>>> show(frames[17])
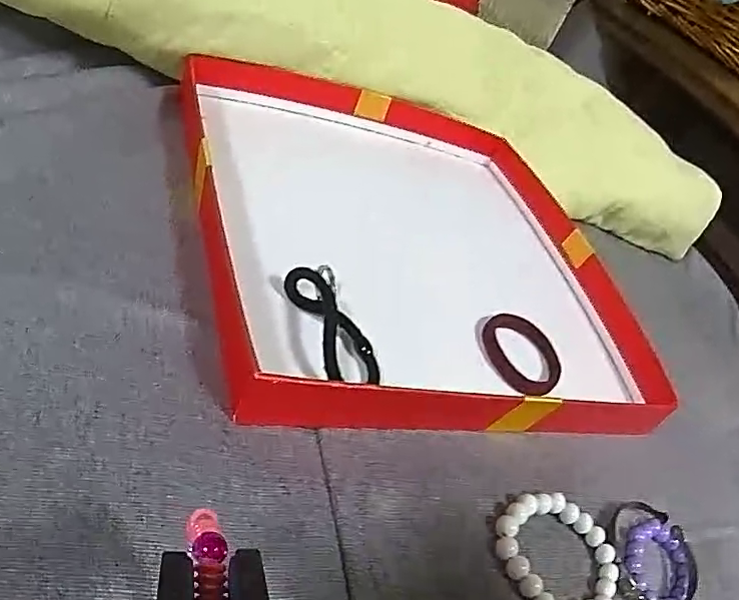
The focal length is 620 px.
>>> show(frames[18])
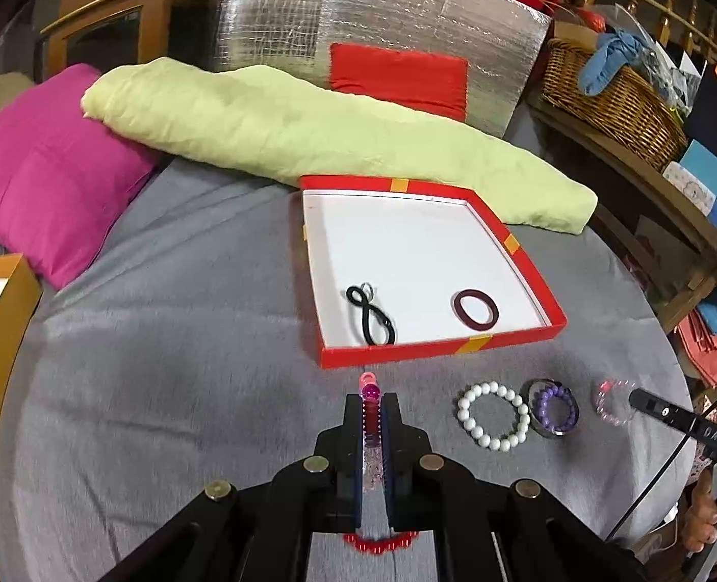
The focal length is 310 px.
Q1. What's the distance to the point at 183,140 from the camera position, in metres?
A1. 0.313 meters or so.

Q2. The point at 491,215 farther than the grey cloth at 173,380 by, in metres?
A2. Close to 0.211 meters.

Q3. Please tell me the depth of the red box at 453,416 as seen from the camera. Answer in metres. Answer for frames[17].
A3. About 0.256 meters.

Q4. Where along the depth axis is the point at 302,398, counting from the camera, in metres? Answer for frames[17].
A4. Depth: 0.217 meters.

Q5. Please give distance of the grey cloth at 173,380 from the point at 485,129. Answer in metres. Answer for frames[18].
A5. Straight line: 1.106 meters.

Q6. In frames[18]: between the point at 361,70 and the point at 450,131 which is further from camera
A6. the point at 361,70

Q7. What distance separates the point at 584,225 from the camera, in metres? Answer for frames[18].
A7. The point at 584,225 sits about 0.524 meters away.

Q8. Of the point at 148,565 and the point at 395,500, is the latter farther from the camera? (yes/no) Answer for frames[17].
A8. Yes.

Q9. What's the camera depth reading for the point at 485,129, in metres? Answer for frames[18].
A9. It's roughly 0.910 meters from the lens.

